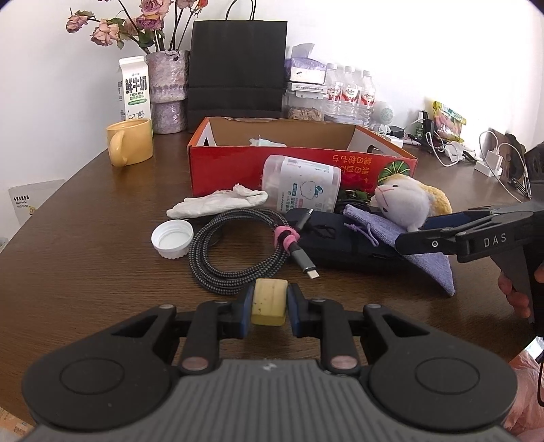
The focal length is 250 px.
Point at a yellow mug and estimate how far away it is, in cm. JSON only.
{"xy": [129, 138], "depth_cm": 39.7}
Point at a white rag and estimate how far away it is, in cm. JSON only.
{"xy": [216, 203], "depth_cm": 26.0}
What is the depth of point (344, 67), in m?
0.67
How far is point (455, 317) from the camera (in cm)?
17.7
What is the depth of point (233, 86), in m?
0.59
